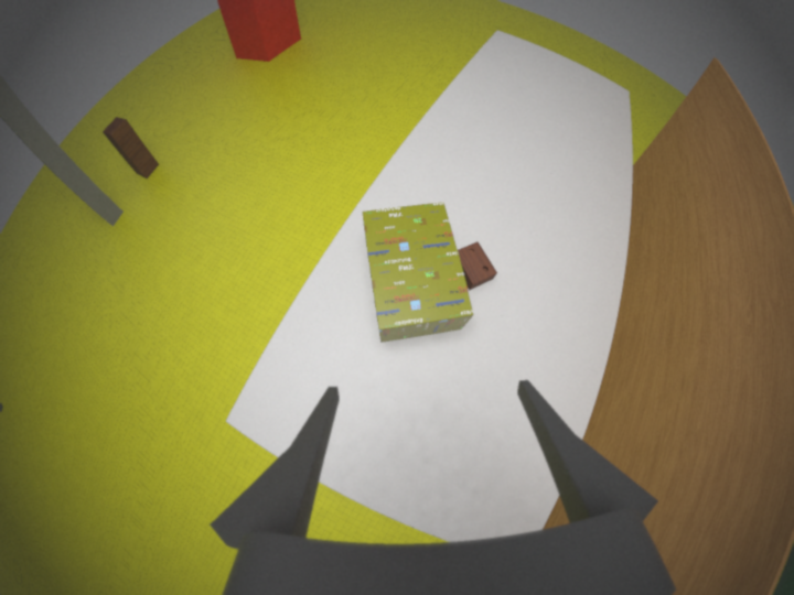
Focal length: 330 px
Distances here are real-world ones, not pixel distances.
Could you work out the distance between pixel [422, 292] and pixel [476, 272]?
0.13 m
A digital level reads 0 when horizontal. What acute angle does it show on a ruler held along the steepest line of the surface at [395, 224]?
0°
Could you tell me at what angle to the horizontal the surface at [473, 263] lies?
0°
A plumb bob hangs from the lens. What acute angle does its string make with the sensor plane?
70°
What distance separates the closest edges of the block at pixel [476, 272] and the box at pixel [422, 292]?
0.01 m
